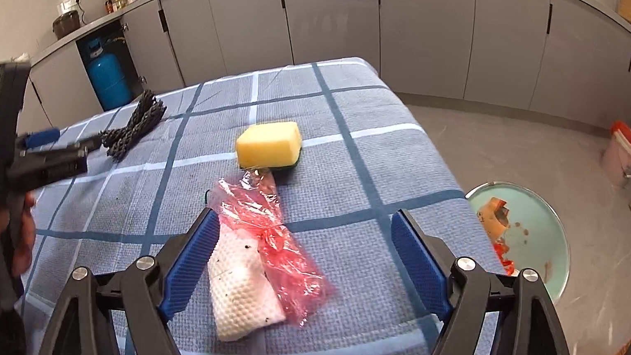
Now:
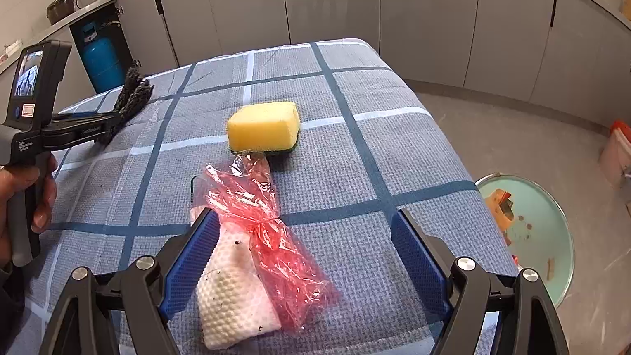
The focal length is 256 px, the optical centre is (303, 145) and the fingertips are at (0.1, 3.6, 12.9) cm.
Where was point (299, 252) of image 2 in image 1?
[300, 253]
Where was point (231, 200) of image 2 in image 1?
[242, 210]
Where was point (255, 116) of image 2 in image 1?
[260, 135]
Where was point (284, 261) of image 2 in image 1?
[288, 260]
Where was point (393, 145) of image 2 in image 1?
[386, 159]
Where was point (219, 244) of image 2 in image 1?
[231, 248]
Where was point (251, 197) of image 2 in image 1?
[259, 207]
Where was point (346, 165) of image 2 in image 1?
[343, 178]
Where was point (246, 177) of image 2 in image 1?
[254, 190]
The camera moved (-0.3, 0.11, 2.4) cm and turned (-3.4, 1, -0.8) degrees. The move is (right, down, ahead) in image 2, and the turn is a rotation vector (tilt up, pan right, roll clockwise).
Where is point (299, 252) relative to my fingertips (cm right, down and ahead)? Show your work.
Match in image 1: (300, 253)
Lens distortion: too large to triangulate
Depth: about 12.1 cm
Right of the camera: about -0.2 cm
Down from the camera: about 5.4 cm
From the fingertips = (right, down, depth) - fingertips = (-0.2, 5.4, 12.1) - (0.1, 3.6, 12.9) = (-0.3, 1.8, -0.8) cm
If I closed now, would that point be between the fingertips? maybe
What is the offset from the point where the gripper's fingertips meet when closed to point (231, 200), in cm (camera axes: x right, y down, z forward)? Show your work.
Match in image 1: (242, 210)
Lens distortion: small
Without the rotation = (242, 210) rotated by (3.4, -1, 0.8) degrees = (237, 193)
Shift in y = 193 - 200 = -7 px, too small to triangulate
Depth: about 14.8 cm
Right of the camera: about -4.4 cm
Down from the camera: about 3.4 cm
From the fingertips = (right, down, depth) - fingertips = (-4.4, 3.4, 14.8) - (0.1, 3.6, 12.9) = (-4.5, -0.2, 1.9) cm
If I closed now, would that point be between the fingertips? no
